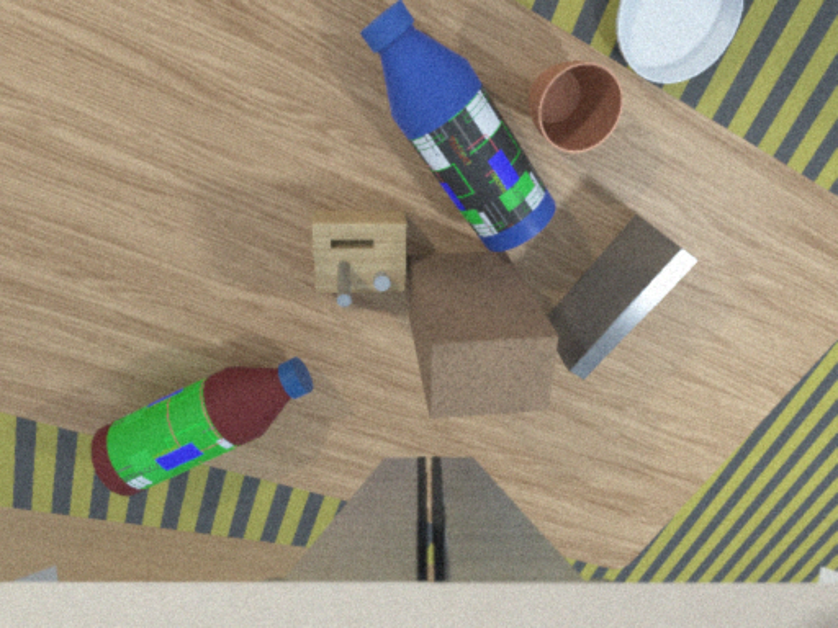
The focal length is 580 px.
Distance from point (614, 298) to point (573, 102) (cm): 14.0
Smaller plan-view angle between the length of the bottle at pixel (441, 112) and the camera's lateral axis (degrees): 54
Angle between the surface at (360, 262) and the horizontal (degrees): 0
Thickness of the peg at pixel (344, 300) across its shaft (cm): 0.9
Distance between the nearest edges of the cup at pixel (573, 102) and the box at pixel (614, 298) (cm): 8.9
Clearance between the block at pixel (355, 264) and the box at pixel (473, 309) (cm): 0.5
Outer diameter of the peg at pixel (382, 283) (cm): 1.2
